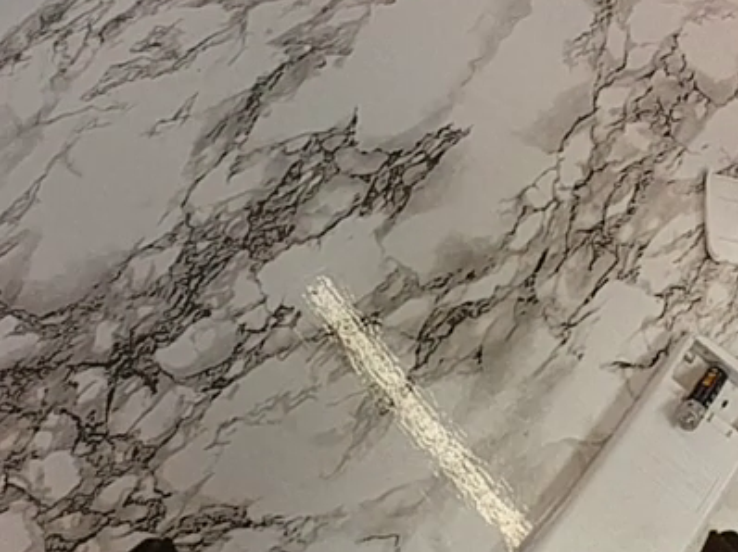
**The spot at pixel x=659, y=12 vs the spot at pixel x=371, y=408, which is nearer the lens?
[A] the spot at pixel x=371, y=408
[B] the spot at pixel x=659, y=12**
A

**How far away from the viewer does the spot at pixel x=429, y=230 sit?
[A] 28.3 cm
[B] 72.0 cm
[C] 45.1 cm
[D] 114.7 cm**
A

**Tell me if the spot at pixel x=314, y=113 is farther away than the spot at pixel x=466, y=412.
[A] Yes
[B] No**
A

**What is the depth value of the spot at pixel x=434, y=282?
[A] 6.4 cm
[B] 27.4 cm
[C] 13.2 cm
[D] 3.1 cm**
B

